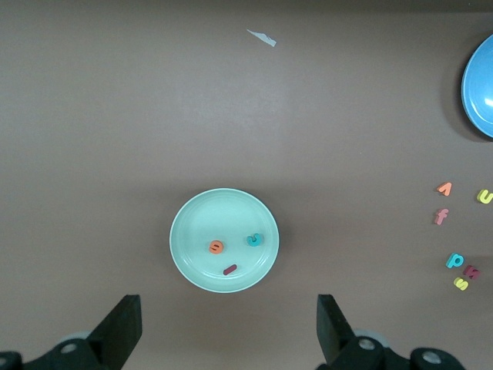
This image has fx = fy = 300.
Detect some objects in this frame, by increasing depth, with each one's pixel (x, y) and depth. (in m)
white paper scrap: [263, 37]; 0.511 m
mint green plate: [249, 233]; 0.559 m
pink letter: [442, 213]; 0.567 m
yellow letter: [458, 282]; 0.594 m

